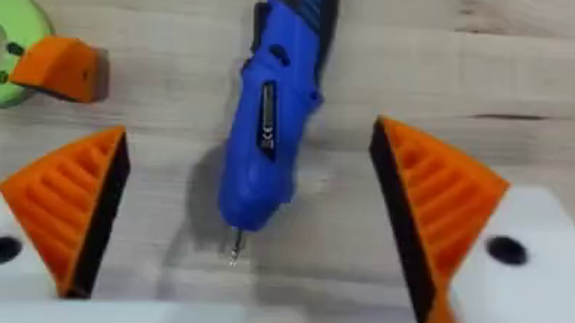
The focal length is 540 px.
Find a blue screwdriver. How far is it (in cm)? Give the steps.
Location: (295, 19)
Edges: (242, 92), (316, 107)
Size in the image = √((316 − 242)² + (107 − 92)²) = 76 px
True size ≈ 5.0 cm
Depth = focal length × true size ÷ size in the image = 540 × 5.0 ÷ 76 = 35.5 cm
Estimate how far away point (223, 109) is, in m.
0.387
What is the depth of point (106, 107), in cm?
39.2
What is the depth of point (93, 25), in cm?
39.9
